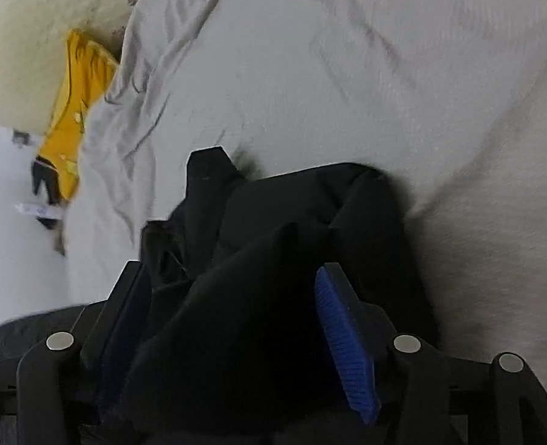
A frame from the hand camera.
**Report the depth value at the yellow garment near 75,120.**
115.4 cm.

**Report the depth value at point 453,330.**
21.4 cm.

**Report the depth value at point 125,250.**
72.7 cm.

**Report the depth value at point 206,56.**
54.3 cm.

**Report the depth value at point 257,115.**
42.4 cm.

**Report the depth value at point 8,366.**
6.7 cm.

